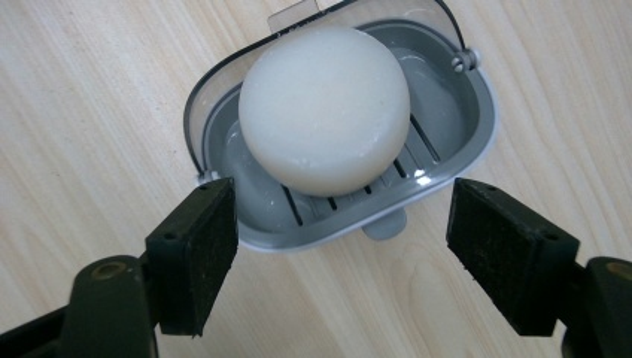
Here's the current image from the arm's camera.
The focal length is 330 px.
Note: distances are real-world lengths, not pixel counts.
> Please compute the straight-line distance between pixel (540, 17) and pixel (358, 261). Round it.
18 cm
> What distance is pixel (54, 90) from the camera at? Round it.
18 cm
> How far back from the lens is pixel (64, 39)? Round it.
18 cm
